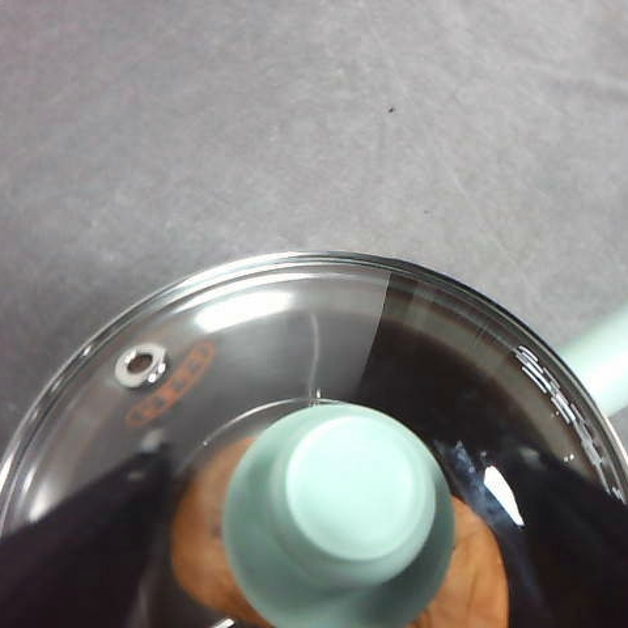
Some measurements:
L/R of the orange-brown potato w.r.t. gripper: right
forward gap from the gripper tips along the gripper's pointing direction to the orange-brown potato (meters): 0.011
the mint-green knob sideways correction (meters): 0.001 right
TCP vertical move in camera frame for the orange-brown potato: down
